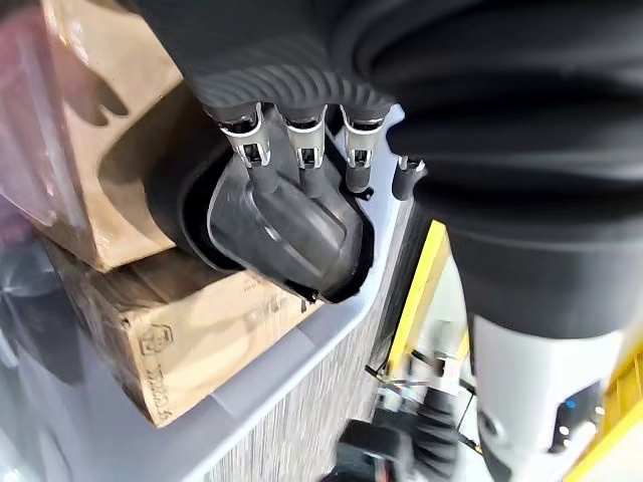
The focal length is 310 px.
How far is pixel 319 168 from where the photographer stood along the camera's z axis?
172 mm

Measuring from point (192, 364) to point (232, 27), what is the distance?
0.327m

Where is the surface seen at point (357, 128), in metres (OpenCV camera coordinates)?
(0.013, -0.059, 0.141)

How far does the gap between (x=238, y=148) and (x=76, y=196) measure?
166 millimetres

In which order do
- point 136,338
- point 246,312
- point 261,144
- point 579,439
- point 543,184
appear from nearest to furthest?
1. point 543,184
2. point 579,439
3. point 261,144
4. point 136,338
5. point 246,312

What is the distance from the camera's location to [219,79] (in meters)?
0.086

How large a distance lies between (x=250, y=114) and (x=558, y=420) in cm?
12.7

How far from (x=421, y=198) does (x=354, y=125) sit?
82mm

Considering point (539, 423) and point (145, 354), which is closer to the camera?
point (539, 423)

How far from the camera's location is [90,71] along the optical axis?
0.186 m

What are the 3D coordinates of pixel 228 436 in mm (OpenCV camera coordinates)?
(-107, 192, 340)

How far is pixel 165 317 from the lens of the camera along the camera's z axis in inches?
11.11

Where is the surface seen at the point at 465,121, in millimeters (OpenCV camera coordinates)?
(23, -23, 53)

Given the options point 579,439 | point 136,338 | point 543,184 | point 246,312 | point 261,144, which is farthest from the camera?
point 246,312

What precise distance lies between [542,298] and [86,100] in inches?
10.00

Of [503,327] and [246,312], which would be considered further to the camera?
[246,312]

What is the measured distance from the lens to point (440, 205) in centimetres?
6.6

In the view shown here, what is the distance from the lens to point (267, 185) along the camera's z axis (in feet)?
0.557

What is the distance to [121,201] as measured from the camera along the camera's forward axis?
24.5cm

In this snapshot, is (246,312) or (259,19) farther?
(246,312)

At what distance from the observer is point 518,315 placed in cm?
6.2

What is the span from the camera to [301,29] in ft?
0.203

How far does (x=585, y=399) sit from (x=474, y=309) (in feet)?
0.090
